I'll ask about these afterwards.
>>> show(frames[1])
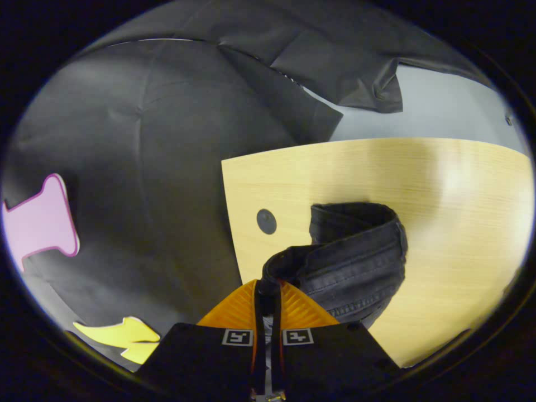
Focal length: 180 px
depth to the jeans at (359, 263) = 6 inches
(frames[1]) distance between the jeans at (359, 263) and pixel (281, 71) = 29 inches
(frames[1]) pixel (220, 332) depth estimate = 2 inches
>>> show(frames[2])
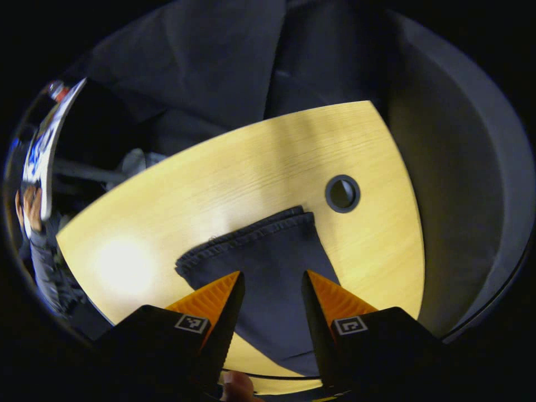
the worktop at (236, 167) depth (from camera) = 8 inches
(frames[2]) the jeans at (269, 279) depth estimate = 8 inches
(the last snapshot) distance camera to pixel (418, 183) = 9 inches
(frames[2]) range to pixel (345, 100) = 15 inches
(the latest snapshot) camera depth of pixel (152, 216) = 7 inches
